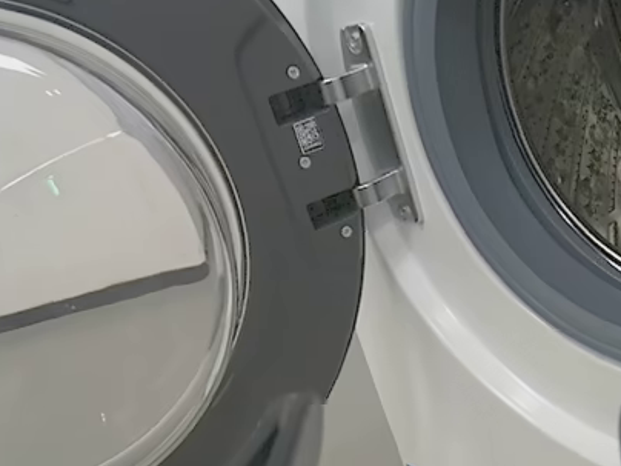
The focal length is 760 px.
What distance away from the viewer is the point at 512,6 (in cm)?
51.4

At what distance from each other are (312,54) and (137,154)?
0.144 m

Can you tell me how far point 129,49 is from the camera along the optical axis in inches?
18.32

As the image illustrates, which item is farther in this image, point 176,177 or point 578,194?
point 578,194

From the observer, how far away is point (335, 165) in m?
0.523

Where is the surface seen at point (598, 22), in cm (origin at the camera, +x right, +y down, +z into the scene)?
(26.8, -19.7, 68.2)

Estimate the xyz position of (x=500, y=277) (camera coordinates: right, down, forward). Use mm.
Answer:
(132, 32, 508)

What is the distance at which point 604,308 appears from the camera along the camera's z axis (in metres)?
0.465

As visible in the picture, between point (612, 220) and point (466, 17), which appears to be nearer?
point (466, 17)

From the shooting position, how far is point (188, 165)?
48.1 centimetres

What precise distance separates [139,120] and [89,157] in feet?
0.115

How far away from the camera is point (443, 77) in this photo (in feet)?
1.596

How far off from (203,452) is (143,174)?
18.8 centimetres

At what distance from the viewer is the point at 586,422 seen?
495 mm

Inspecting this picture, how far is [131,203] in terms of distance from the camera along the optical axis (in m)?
0.476

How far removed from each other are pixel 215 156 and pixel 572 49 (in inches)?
15.05

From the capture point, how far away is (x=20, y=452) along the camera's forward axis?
48.7 cm

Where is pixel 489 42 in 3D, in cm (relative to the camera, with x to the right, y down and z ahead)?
(12.3, -12.9, 51.2)

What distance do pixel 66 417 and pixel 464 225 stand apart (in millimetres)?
284

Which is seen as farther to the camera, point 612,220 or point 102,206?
point 612,220

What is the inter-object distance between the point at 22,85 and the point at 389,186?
0.237 m
